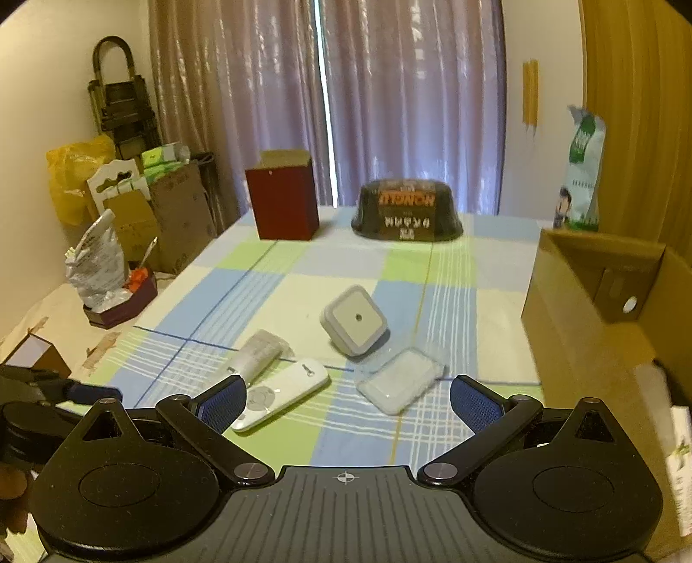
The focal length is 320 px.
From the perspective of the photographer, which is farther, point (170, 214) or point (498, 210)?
point (498, 210)

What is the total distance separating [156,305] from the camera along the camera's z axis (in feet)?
1.53

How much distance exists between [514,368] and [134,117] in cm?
213.1

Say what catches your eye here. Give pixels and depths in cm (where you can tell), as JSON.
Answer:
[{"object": "open cardboard box", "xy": [576, 298], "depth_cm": 22.4}, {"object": "clear case", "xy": [400, 381]}, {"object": "short remote", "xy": [281, 396], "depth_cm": 29.7}, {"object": "floor", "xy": [59, 309]}, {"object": "night light", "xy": [354, 320], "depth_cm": 34.9}]

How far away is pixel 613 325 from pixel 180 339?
0.60 meters

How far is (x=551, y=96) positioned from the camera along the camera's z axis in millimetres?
647

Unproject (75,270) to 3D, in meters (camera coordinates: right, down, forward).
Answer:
(-0.953, -0.056, 0.849)

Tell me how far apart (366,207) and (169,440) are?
0.54 metres

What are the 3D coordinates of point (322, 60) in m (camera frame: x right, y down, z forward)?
(-0.106, -1.020, 1.246)

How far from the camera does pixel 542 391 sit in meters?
0.28

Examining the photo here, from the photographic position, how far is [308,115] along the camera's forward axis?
1.41m

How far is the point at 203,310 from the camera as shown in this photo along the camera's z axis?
17.54 inches

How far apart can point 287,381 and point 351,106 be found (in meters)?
1.41

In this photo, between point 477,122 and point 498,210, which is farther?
point 498,210

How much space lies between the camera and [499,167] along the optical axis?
130.1 centimetres

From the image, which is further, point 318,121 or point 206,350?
point 318,121

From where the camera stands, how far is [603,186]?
54.1cm

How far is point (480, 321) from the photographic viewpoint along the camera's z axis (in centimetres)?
38.3
